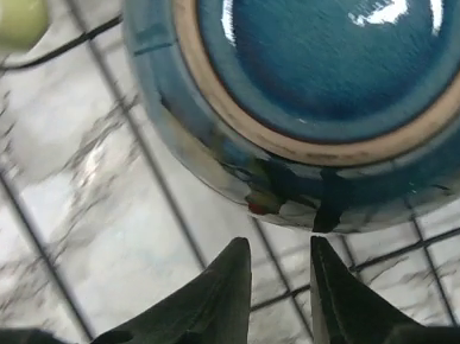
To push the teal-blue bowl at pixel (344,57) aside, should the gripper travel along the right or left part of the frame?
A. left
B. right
B

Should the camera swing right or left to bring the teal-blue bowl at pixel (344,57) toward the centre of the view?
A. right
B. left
A

